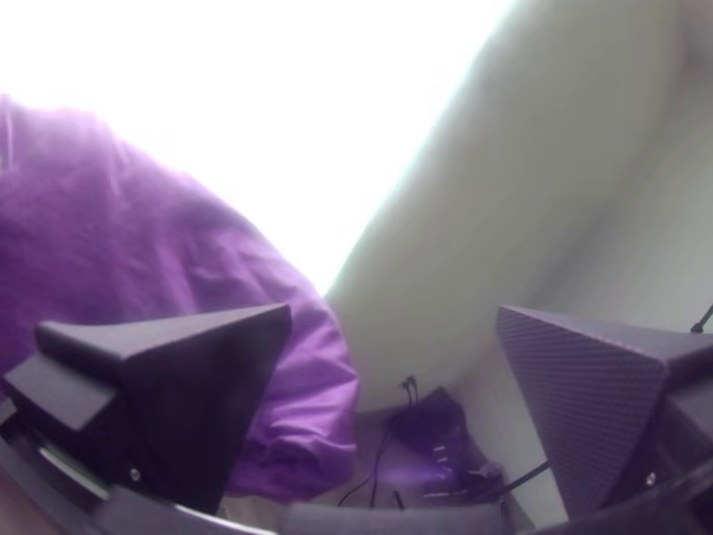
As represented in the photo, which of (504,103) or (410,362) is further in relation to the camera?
(410,362)

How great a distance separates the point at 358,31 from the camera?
40.2cm

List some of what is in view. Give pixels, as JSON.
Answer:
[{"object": "garment", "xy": [149, 257]}]

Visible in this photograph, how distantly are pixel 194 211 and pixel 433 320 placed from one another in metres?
0.856

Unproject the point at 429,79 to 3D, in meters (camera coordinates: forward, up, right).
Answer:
(0.490, 0.308, 0.115)

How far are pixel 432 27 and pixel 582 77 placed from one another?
0.464 meters

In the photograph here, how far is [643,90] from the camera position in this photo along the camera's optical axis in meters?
0.663

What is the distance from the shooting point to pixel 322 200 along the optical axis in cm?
59.0

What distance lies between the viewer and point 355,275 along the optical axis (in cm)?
77.4

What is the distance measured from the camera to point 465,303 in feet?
3.340

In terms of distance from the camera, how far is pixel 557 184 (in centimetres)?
80.0

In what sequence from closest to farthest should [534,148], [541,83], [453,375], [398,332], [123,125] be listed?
[123,125] < [541,83] < [534,148] < [398,332] < [453,375]

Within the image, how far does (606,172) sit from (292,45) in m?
1.006

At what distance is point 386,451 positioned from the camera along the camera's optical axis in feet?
4.483

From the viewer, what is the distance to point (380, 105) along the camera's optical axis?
1.640 ft

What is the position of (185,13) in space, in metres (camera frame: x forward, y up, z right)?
(0.305, 0.312, -0.236)

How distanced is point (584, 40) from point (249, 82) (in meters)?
0.734

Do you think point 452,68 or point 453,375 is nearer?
point 452,68
